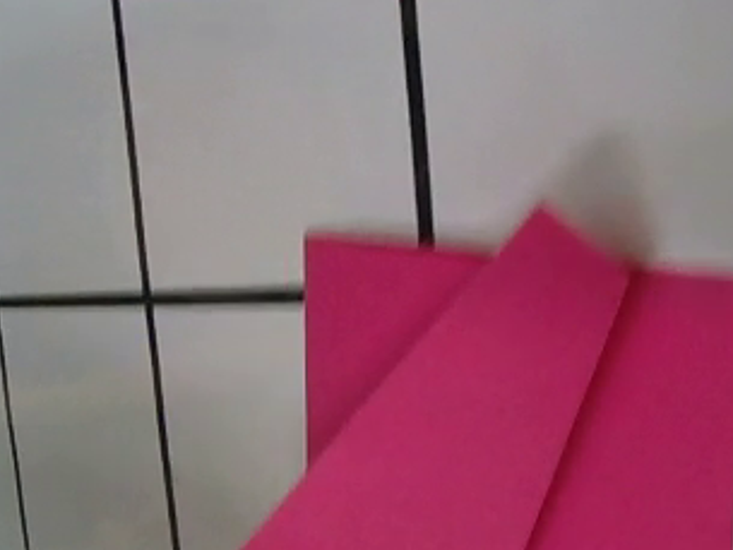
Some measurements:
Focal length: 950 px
Query: Need the camera-distance difference: the spot at pixel (102,229) minus the spot at pixel (453,97).
Result: approximately 9.7 centimetres
Query: Need the camera-distance difference: the spot at pixel (114,78) minus the spot at pixel (503,85).
Result: approximately 9.3 centimetres
Query: Need the camera-distance difference: the spot at pixel (205,428) minus the spot at pixel (395,443).
Result: approximately 5.8 centimetres
Query: What is the distance between the spot at pixel (114,78) and the spot at pixel (205,428), measured point to point?
Result: approximately 8.8 centimetres
Query: Estimate depth: the spot at pixel (304,202).
Result: approximately 18.9 centimetres
Query: What's the 3D distance the spot at pixel (453,97) to the spot at pixel (503,85)?
Result: approximately 1.1 centimetres
